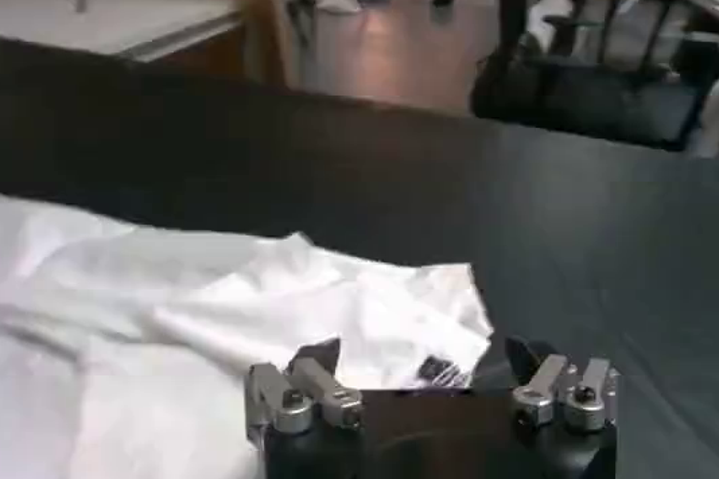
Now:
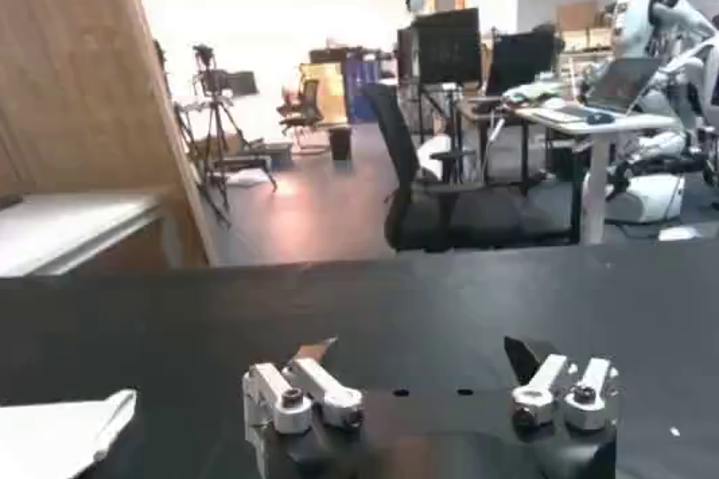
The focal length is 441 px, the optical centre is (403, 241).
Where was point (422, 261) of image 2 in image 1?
[509, 130]
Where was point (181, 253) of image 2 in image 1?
[261, 69]
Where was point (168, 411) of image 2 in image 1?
[223, 219]
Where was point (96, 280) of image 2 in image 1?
[173, 75]
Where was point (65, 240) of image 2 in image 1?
[150, 27]
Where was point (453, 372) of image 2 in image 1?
[515, 256]
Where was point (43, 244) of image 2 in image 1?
[130, 27]
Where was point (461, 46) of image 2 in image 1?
out of view
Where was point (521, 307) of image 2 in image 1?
[609, 208]
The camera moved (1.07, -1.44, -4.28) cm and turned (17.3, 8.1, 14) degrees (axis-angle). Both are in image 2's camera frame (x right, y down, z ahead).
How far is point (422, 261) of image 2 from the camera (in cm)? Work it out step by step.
Same point in image 1: (509, 130)
Lens distortion: small
With the camera's turn undone = (509, 130) rotated by (-17.3, -8.1, -14) degrees = (430, 252)
Shift in y = 252 - 261 = -9 px, too small to triangulate
Estimated depth ≈ 63.8 cm
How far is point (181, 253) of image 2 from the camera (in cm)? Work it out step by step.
Same point in image 1: (261, 69)
Lens distortion: small
With the camera's turn undone = (261, 69) rotated by (-17.3, -8.1, -14) degrees = (177, 249)
Shift in x = 177 - 181 = -4 px, too small to triangulate
Estimated depth ≈ 130.3 cm
